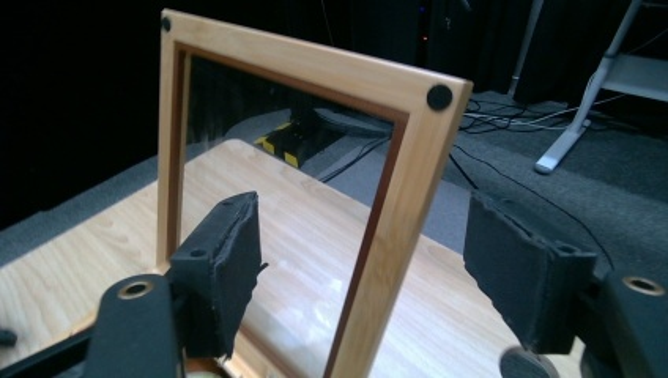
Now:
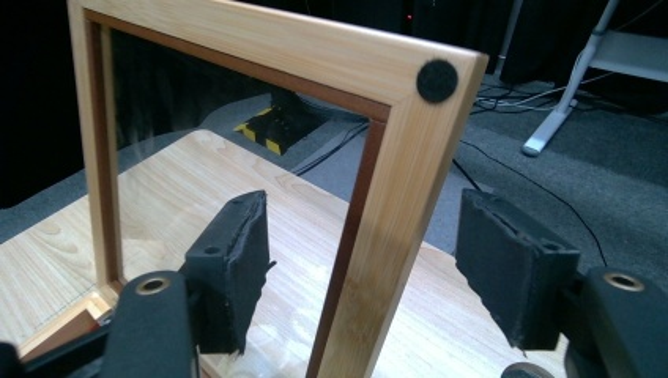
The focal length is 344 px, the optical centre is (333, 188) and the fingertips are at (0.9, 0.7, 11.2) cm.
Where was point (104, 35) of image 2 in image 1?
[187, 60]
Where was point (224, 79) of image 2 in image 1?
[287, 95]
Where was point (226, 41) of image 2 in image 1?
[293, 68]
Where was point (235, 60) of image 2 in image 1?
[298, 82]
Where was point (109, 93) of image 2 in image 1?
[185, 104]
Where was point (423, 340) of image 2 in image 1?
[432, 325]
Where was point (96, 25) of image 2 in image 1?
[182, 53]
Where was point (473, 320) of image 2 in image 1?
[477, 309]
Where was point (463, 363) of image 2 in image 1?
[467, 344]
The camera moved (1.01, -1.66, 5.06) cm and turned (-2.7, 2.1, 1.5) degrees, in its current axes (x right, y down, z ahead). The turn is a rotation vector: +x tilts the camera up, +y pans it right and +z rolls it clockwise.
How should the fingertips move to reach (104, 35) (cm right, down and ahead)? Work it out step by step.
Match in image 1: (187, 60)
Lens distortion: small
With the camera's turn undone = (187, 60) rotated by (2.7, -2.1, -1.5) degrees = (165, 43)
Shift in x = 165 - 104 = 61 px
Pixels from centre = 165 - 333 = -168 px
Depth = (focal length · move right - pixels from centre · move ahead) / shift = (344 · 1.01 - (-168) · 5.06) / 61 = (347.44 - (-850.08)) / 61 = 1197.52 / 61 = 19.6 cm
Right of the camera ≈ -13.2 cm
Down from the camera ≈ -8.9 cm
Offset = (right, down, depth) - fingertips = (-13.2, -8.9, 19.6) - (0.9, 0.7, 11.2) = (-14.1, -9.6, 8.4) cm
If I closed now, would that point be between the fingertips? no
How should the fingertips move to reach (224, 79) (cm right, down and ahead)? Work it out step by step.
Match in image 1: (287, 95)
Lens distortion: small
With the camera's turn undone = (287, 95) rotated by (2.7, -2.1, -1.5) degrees = (271, 78)
Shift in x = 271 - 224 = 47 px
Pixels from centre = 271 - 333 = -62 px
Depth = (focal length · move right - pixels from centre · move ahead) / shift = (344 · 1.01 - (-62) · 5.06) / 47 = (347.44 - (-313.72)) / 47 = 661.16 / 47 = 14.1 cm
Right of the camera = (x - centre x) · depth / focal length = (224 - 333) · 14.1 / 344 = -4.5 cm
Down from the camera = (y - centre y) · depth / focal length = (79 - 188) · 14.1 / 344 = -4.5 cm
Offset = (right, down, depth) - fingertips = (-4.5, -4.5, 14.1) - (0.9, 0.7, 11.2) = (-5.4, -5.2, 2.9) cm
If I closed now, would that point be between the fingertips? no
